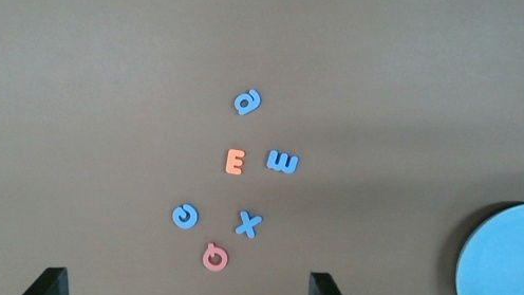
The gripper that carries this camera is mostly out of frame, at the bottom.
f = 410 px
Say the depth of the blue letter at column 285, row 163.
53.6cm
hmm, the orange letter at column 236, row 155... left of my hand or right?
Right
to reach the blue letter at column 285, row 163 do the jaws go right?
Yes
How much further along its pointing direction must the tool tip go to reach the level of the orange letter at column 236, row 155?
37.2cm
